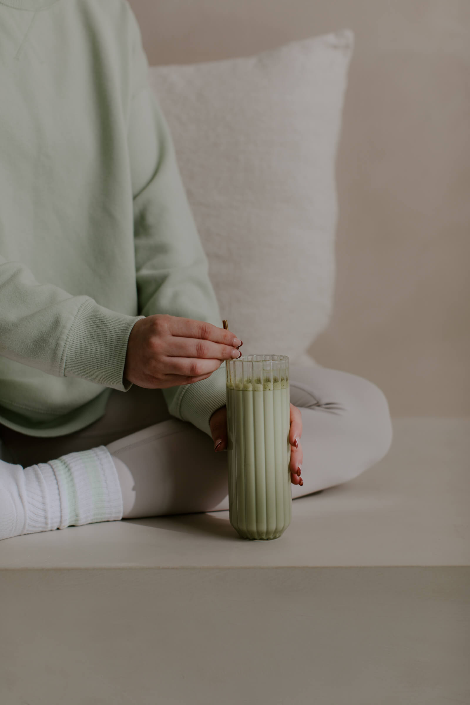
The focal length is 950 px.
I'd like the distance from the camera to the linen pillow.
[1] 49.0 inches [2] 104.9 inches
1

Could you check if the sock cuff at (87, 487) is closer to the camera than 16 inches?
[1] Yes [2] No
2

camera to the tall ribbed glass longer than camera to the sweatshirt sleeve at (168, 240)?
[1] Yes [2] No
2

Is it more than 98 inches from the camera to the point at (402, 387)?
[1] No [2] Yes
1

